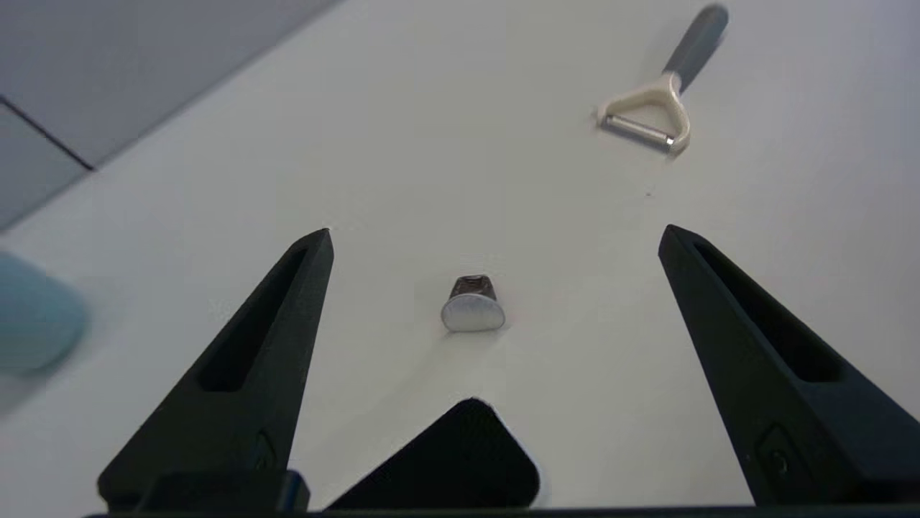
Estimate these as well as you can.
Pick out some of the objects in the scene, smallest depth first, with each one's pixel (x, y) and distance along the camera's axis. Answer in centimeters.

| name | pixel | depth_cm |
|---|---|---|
| light blue cup | [42, 319] | 29.5 |
| vegetable peeler | [699, 42] | 34.0 |

